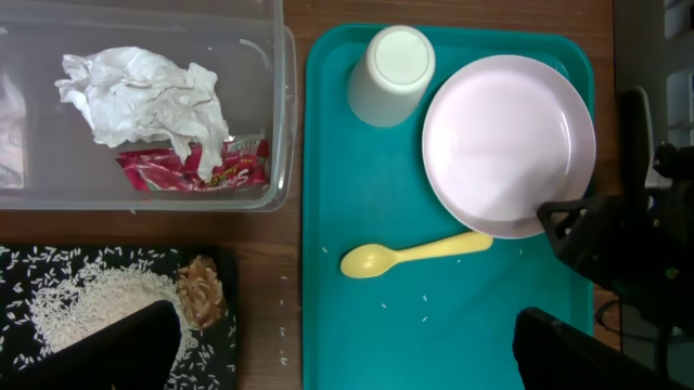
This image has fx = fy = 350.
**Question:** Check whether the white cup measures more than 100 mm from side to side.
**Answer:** No

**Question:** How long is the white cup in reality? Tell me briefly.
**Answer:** Maybe 99 mm.

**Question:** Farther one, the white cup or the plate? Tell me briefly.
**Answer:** The plate is the farther one.

